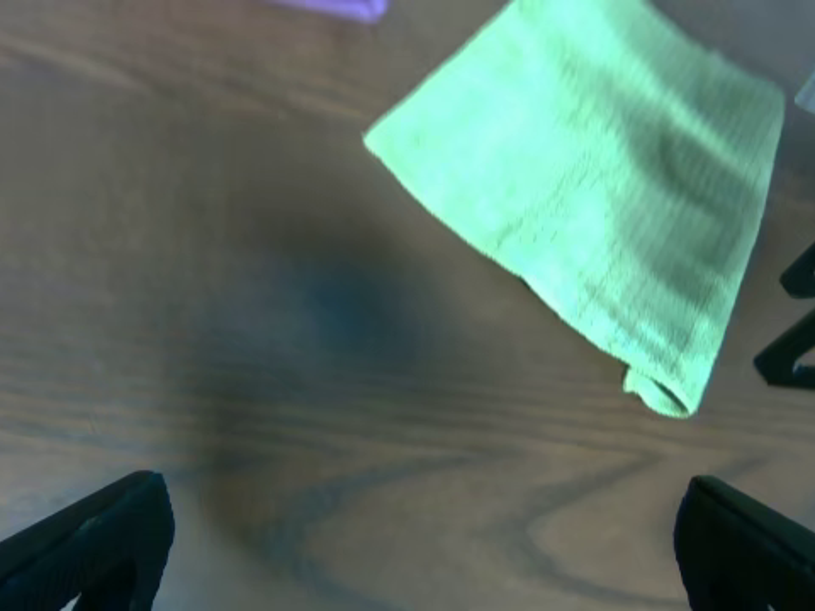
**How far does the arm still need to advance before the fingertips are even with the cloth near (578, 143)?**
0.306 meters

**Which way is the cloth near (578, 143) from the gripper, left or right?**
right

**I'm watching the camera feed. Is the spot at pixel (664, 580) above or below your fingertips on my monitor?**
below

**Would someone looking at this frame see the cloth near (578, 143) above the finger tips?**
yes

